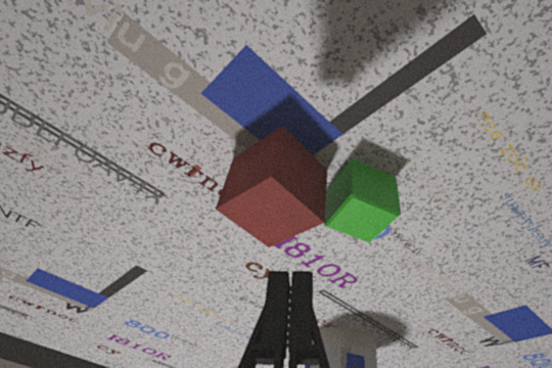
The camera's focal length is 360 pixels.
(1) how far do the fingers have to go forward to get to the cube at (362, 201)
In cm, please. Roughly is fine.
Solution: 5 cm
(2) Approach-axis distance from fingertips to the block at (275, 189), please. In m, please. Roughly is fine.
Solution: 0.04 m
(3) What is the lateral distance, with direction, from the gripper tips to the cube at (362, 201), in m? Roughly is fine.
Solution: right by 0.03 m
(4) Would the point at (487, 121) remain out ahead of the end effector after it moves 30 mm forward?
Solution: yes
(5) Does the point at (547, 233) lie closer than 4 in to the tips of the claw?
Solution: no
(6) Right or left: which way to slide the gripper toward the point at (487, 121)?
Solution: right
